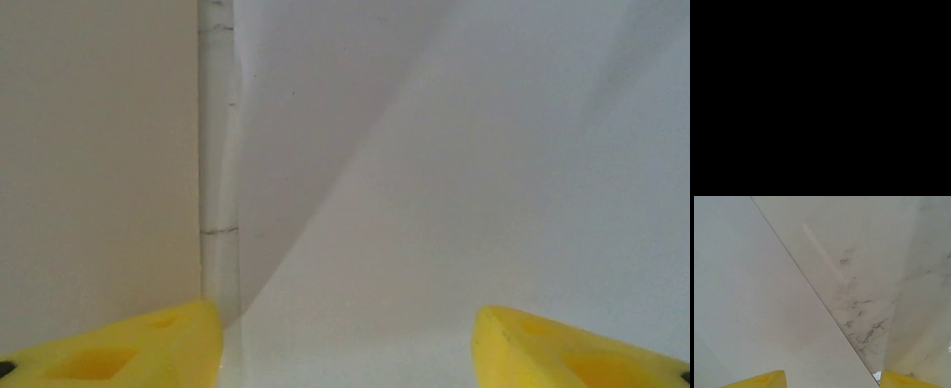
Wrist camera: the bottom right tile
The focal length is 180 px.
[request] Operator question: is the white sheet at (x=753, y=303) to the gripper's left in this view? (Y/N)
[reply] Y.
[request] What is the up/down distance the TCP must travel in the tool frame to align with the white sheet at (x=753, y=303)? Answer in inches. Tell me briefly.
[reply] 1.2 inches up.
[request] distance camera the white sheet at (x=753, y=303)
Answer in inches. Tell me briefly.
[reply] Maybe 4.2 inches.
